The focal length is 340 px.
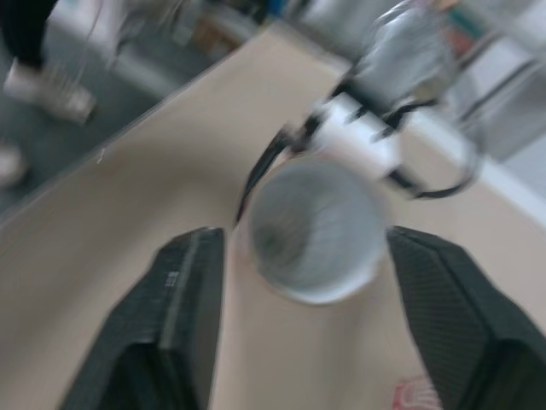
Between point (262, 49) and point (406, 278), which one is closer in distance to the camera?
point (406, 278)

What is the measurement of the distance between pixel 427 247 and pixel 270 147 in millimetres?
165

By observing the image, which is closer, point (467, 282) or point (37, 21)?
point (467, 282)

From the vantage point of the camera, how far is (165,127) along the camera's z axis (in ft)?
0.995

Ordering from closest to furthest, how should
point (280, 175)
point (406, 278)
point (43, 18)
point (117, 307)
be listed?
point (117, 307)
point (406, 278)
point (280, 175)
point (43, 18)

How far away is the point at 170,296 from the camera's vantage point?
0.062m

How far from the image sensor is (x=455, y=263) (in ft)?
0.234

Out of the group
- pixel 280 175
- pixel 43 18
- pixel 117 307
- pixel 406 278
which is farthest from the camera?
pixel 43 18

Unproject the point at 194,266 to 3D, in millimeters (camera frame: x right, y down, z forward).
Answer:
(-17, 13, 70)

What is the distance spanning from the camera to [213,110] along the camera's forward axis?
13.64 inches

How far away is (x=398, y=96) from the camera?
0.727 feet

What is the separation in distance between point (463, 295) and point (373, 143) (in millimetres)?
162

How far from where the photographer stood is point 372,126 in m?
0.221

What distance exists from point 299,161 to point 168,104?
189 millimetres

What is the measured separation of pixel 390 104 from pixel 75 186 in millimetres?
224

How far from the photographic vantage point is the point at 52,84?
1.013 metres

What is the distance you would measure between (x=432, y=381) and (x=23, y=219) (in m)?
0.238

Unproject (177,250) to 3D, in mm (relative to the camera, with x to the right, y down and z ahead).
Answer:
(-21, 10, 75)

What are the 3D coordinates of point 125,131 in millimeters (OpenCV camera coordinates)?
(-126, -63, 284)

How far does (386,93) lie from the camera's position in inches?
8.69

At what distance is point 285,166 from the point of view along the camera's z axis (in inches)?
7.48

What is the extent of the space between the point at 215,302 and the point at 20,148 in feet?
3.556

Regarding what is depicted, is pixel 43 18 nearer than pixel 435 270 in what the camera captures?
No
